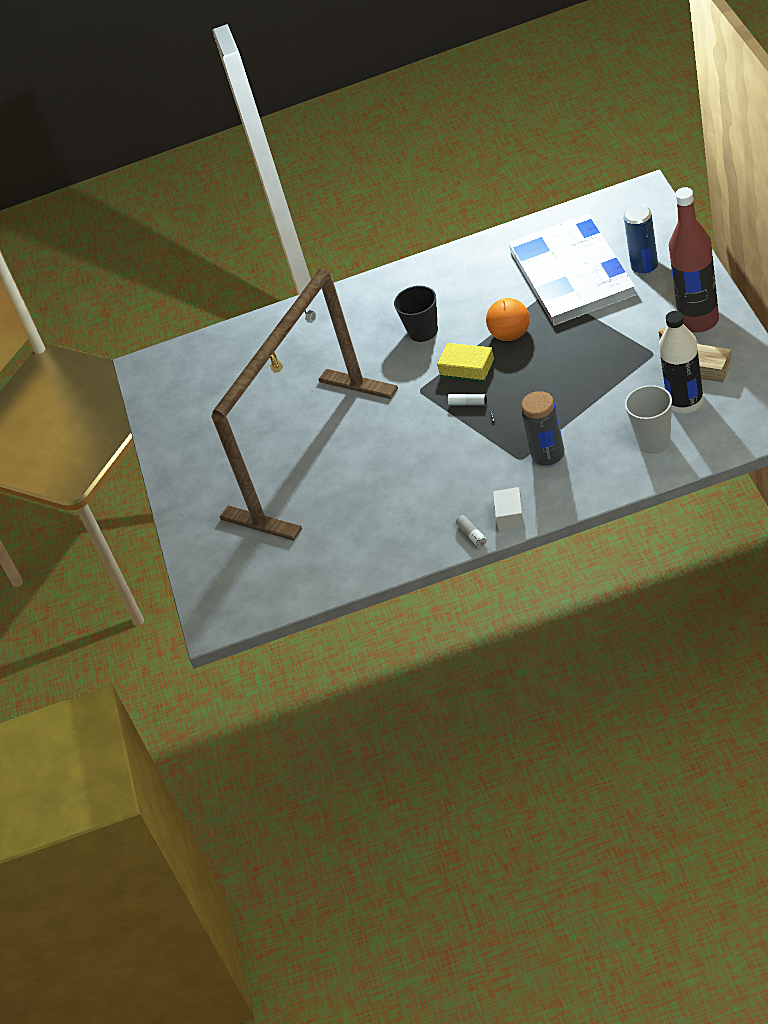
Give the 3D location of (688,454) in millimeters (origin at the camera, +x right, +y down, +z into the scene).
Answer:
(534, -101, 3261)

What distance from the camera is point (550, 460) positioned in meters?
3.30

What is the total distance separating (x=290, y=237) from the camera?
470.6 cm

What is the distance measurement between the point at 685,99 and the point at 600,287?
6.797ft

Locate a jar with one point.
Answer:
(542,428)

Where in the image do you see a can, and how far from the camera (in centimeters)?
[640,239], 352.6 centimeters

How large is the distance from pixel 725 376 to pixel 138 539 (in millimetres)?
1848

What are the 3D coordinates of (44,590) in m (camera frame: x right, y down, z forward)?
(-0.849, 0.196, 4.651)

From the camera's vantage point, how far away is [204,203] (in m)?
5.58

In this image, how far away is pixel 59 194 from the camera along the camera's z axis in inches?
227.03

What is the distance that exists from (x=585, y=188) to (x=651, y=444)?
2.15 meters

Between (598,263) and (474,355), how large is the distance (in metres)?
0.33

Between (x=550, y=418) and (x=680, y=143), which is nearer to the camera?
(x=550, y=418)

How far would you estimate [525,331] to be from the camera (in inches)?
138.75

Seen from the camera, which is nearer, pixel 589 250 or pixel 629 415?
pixel 629 415

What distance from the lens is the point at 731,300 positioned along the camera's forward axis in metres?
3.50

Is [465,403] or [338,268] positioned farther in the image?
[338,268]

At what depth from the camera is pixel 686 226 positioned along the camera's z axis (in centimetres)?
330.0

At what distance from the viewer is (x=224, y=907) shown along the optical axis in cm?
387.0
